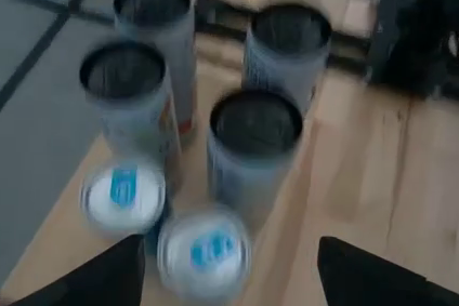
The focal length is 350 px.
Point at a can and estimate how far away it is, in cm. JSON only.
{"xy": [289, 30], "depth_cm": 23.8}
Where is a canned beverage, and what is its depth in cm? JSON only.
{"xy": [123, 71], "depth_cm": 21.8}
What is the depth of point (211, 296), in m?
0.18
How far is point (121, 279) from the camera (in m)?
0.08
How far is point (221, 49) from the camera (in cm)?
59.2
